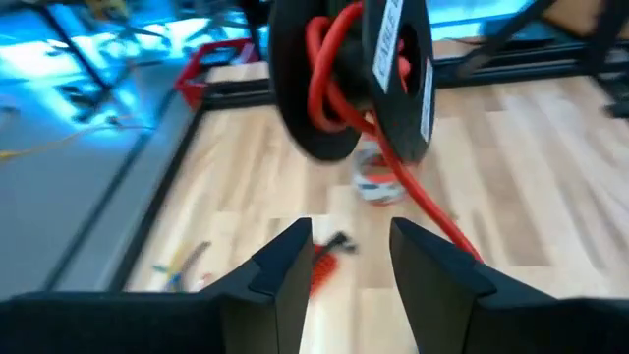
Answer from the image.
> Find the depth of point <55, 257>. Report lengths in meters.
That's 1.568 m.
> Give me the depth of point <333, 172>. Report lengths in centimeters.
It's about 50.4 cm away.
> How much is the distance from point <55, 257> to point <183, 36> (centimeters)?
Looks like 221.1 cm.
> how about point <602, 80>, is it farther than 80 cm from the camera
no
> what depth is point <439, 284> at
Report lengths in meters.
Maybe 0.069 m.
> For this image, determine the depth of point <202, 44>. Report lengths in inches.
Its depth is about 95.0 in.
